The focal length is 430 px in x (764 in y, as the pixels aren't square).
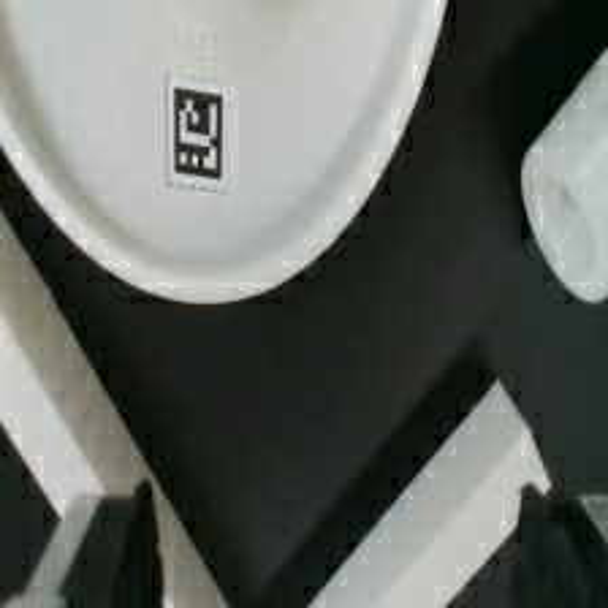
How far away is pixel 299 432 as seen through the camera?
209mm

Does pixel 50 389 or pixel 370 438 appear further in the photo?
pixel 370 438

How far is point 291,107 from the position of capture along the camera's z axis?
0.181 meters

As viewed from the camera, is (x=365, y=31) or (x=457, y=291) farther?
(x=457, y=291)

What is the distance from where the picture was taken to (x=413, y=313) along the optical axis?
201 mm

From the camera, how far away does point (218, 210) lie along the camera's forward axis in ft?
0.608

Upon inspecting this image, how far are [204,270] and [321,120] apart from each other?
0.061 meters

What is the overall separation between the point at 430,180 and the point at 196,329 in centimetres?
11.3

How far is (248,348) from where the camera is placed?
20.1cm

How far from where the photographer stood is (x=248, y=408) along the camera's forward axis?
20.6cm

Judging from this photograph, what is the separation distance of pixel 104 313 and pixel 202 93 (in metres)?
0.073

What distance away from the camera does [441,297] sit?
200 millimetres

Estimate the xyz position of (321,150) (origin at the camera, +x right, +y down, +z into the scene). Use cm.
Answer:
(0.6, -3.6, 18.4)

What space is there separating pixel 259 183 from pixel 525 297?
0.127m

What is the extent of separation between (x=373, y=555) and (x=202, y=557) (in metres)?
0.086

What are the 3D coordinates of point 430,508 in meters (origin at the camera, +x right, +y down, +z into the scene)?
(0.056, 0.054, 0.196)

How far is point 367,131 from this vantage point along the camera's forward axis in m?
0.183

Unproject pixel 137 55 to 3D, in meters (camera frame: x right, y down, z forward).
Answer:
(-0.069, -0.056, 0.174)

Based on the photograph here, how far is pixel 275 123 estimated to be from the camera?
0.595 ft

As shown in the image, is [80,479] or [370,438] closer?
[80,479]

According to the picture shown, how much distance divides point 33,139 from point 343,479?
0.160 m
